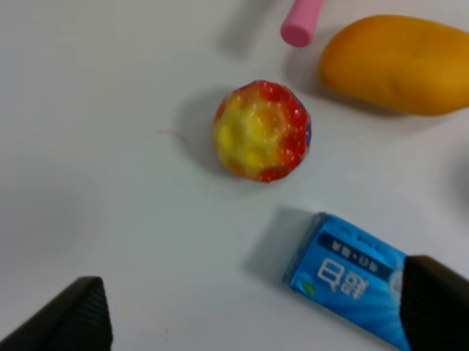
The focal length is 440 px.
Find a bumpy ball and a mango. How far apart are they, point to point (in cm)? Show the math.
Bumpy ball: at (260, 131), depth ≈ 25.7 cm
Mango: at (399, 65), depth ≈ 26.0 cm
Difference in the image plane ≈ 8.9 cm
Depth difference = 26.0 − 25.7 = 0.3 cm
Total distance = √(difference in the image plane² + depth difference²) = √(8.9² + 0.3²) = 8.9 cm
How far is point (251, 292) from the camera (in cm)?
28.6
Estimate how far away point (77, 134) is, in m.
0.312
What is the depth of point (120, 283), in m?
0.291
